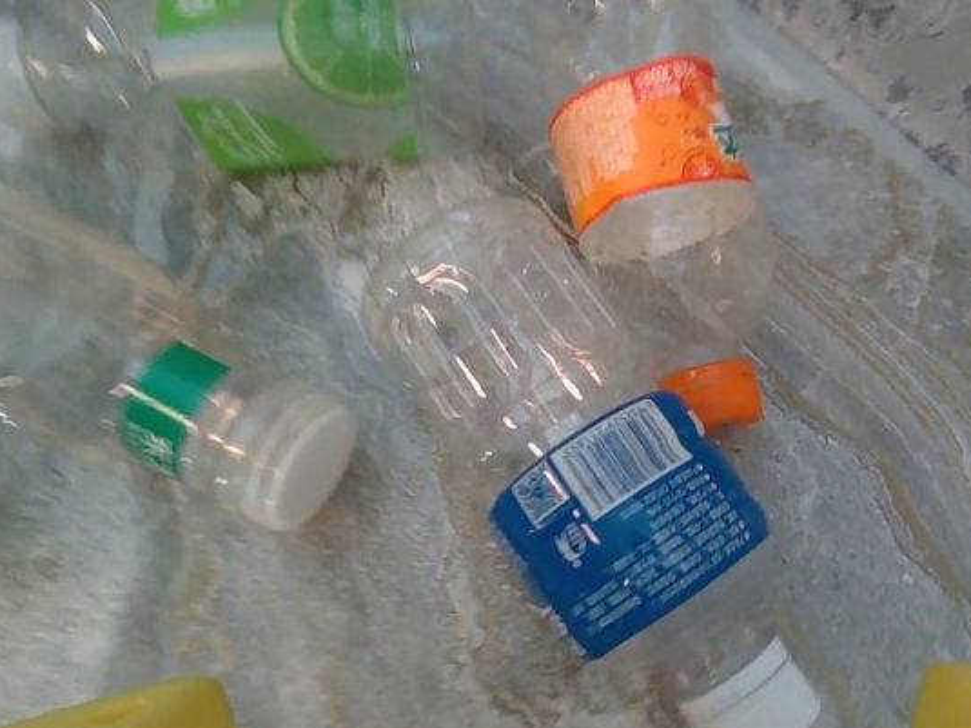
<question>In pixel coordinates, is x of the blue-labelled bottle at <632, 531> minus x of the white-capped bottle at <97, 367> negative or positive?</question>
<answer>positive</answer>
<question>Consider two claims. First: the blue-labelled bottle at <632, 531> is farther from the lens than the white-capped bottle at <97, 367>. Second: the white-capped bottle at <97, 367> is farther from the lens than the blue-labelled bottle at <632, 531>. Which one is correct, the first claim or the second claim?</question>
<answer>the second claim</answer>
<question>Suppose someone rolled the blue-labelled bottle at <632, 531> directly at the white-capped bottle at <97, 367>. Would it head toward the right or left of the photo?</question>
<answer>left</answer>
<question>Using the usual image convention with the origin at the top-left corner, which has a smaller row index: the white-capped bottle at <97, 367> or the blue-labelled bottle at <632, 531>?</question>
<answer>the white-capped bottle</answer>
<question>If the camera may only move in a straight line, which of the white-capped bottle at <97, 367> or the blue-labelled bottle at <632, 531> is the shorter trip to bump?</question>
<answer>the blue-labelled bottle</answer>
